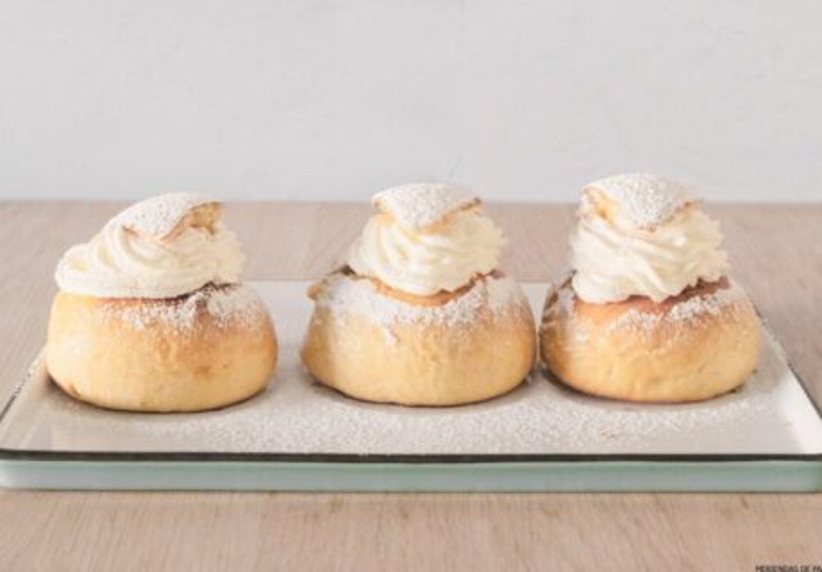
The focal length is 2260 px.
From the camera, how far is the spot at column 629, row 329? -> about 82.0 centimetres
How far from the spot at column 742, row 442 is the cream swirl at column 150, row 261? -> about 22.0 centimetres
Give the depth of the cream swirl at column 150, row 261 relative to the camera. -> about 81.4 centimetres
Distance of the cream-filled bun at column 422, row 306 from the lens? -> about 82.0 centimetres
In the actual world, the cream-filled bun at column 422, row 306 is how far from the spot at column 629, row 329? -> about 7.6 centimetres
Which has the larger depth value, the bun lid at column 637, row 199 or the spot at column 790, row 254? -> the spot at column 790, row 254
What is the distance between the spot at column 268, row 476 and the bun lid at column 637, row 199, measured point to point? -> about 17.8 centimetres
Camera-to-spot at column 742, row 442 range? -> about 78.9 centimetres
